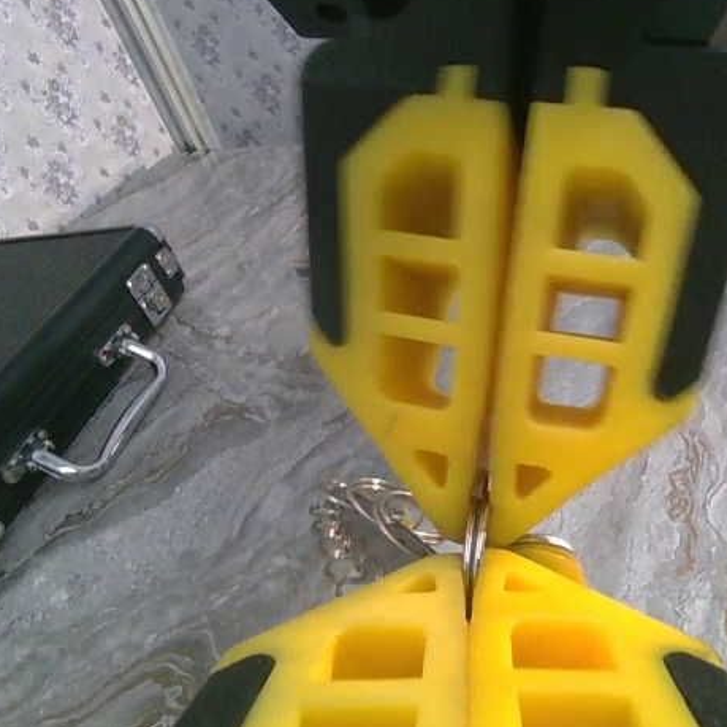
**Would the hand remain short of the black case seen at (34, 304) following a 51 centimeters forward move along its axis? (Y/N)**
N

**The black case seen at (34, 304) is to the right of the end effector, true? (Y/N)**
N

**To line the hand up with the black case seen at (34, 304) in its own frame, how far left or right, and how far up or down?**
28.2 centimeters left, 7.1 centimeters down

